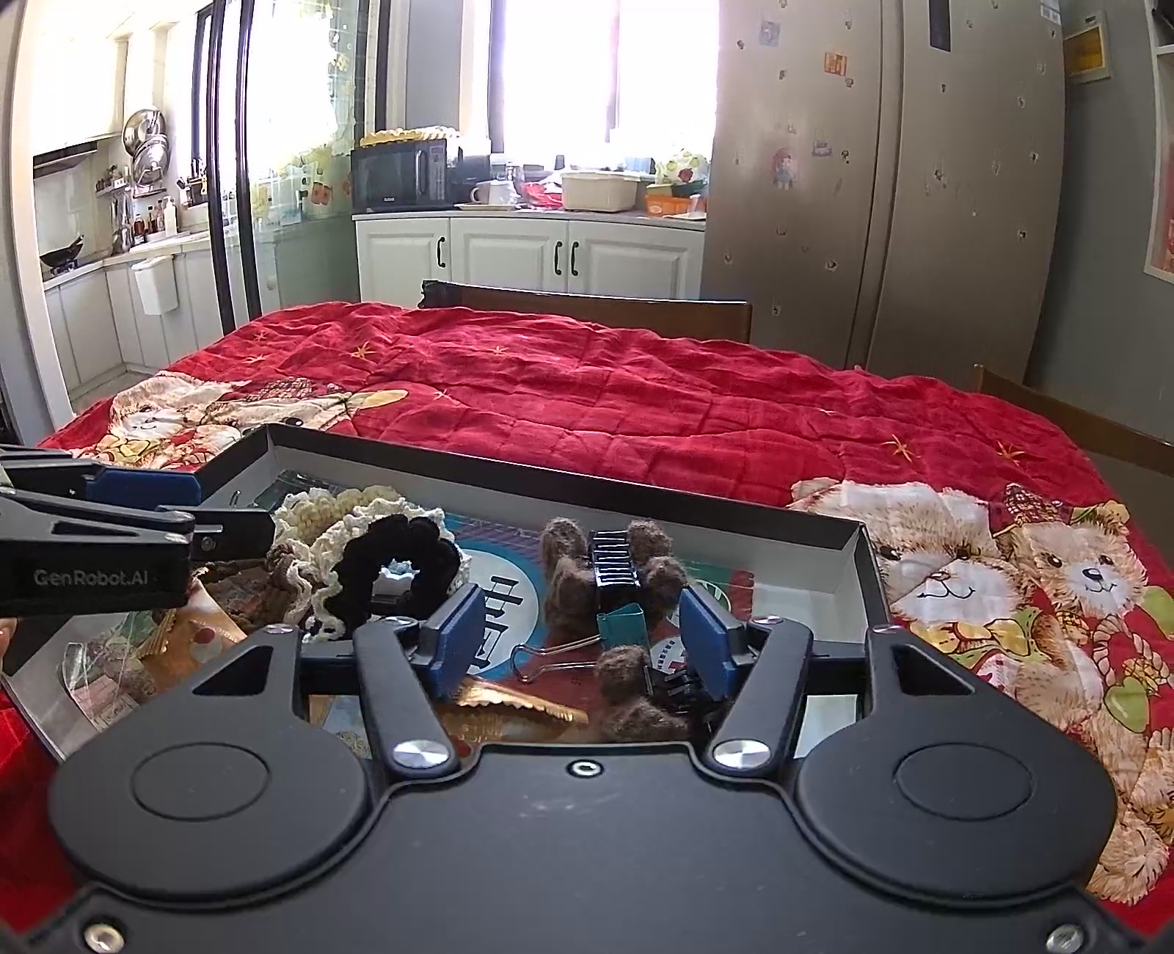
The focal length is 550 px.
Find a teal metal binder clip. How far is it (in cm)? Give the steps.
Location: (621, 628)
Edges: (599, 634), (645, 627)
Size in pixels = √((645 - 599)² + (634 - 627)²) = 47 px
True size ≈ 1.6 cm
Distance from the camera = focal length × true size / size in pixels = 550 × 1.6 / 47 = 18.7 cm
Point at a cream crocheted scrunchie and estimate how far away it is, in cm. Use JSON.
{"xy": [331, 518], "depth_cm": 23.5}
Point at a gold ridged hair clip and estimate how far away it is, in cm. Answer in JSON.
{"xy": [514, 698], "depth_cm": 13.4}
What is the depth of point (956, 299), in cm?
105.1
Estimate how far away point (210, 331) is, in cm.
213.7
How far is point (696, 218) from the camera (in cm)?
160.2
